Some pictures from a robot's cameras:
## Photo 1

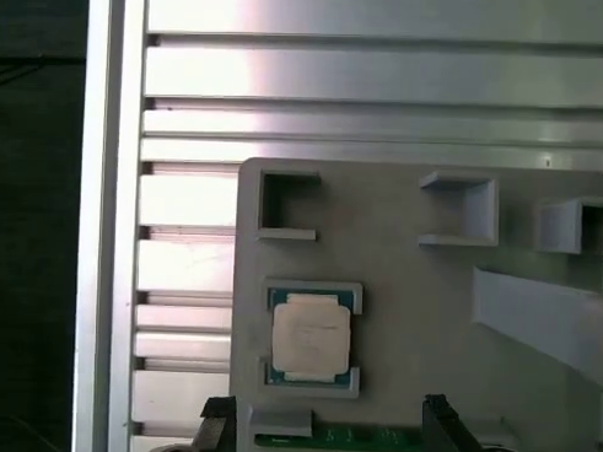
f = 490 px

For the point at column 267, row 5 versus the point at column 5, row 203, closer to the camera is the point at column 267, row 5.
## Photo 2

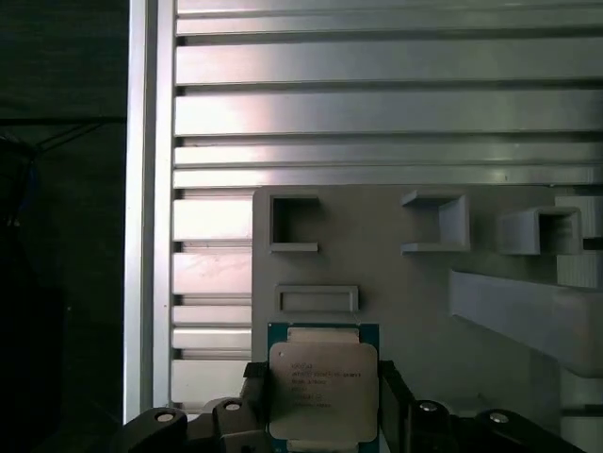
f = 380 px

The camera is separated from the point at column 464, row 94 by 279 millimeters.
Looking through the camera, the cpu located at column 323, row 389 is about 146 millimeters away.
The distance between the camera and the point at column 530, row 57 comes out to 278 millimeters.
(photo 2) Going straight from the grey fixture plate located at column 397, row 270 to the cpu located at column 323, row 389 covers 140 millimeters.
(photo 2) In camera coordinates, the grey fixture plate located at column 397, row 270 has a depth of 268 millimeters.
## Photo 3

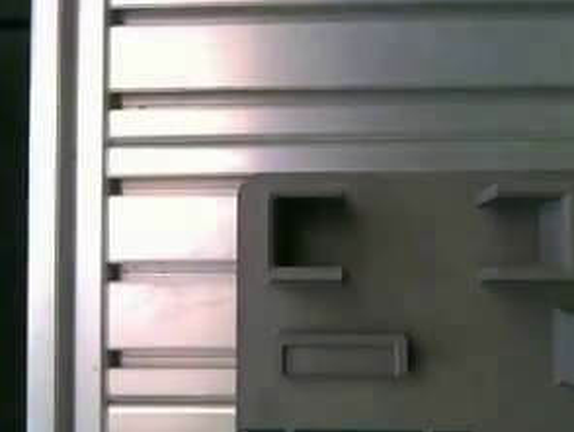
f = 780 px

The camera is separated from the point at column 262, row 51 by 364 millimeters.
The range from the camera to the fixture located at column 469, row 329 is 342 millimeters.
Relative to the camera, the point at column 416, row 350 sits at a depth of 342 millimeters.
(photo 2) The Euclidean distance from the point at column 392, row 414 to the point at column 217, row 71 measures 264 millimeters.
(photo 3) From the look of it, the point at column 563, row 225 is 306 millimeters from the camera.
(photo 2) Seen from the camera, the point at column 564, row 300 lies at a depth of 135 millimeters.
